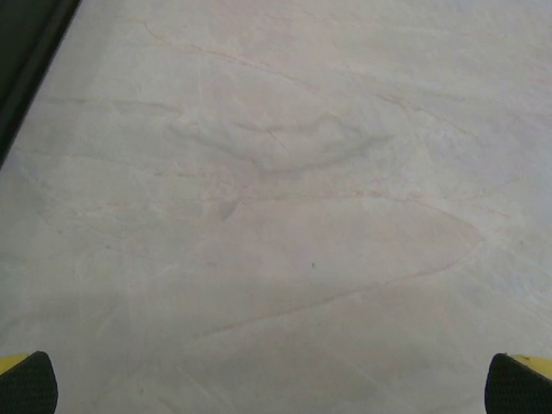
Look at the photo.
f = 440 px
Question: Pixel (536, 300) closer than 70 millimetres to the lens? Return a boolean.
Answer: false

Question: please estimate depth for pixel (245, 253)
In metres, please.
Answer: 0.164 metres

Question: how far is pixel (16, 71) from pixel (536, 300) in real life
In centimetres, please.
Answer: 22.9 centimetres

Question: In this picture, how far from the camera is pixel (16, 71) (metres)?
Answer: 0.188 metres

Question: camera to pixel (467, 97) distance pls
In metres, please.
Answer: 0.229 metres

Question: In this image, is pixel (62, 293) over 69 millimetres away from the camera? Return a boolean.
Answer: true

